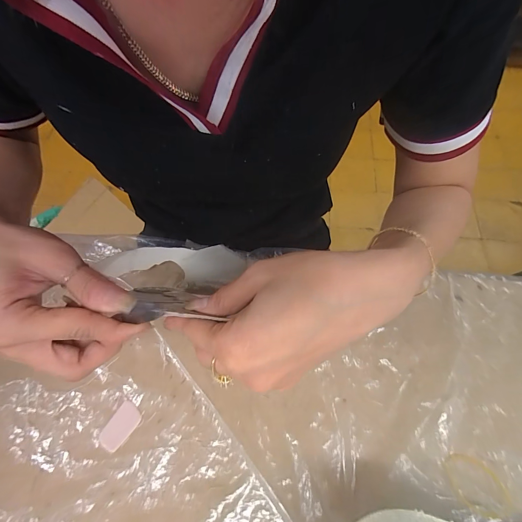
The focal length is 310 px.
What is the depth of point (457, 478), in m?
0.258
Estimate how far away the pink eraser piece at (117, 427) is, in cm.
28.7
